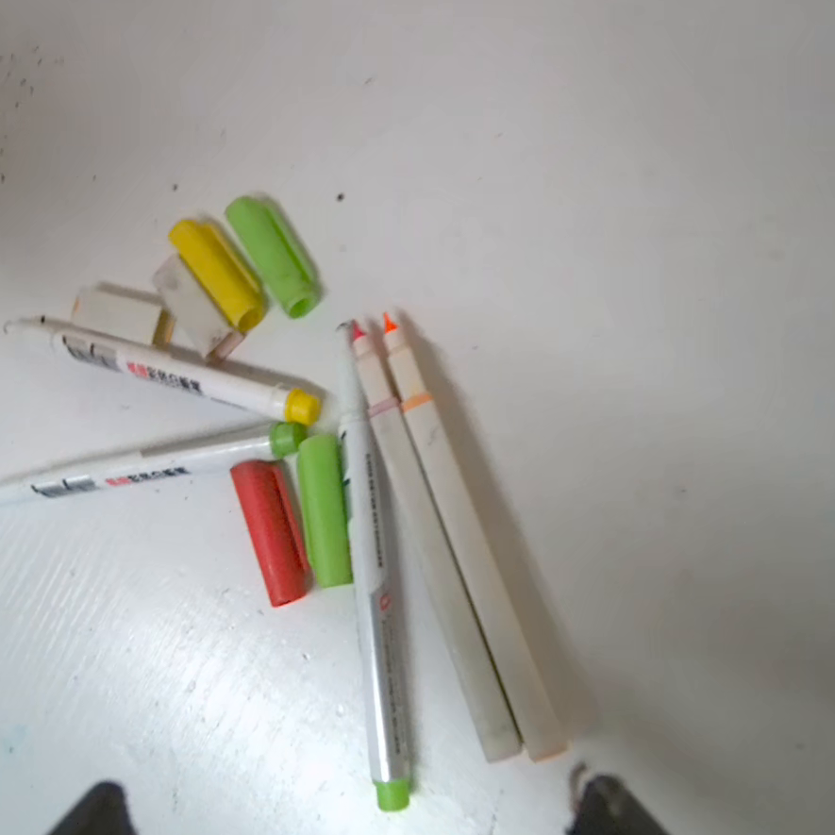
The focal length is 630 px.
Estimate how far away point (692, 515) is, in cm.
16.5
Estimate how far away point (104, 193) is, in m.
0.239
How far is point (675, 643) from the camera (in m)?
0.162
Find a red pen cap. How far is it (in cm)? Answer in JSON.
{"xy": [278, 543], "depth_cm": 19.0}
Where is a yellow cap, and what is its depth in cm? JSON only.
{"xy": [304, 406], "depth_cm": 19.4}
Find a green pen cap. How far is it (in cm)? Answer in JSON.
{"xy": [285, 268], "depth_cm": 20.2}
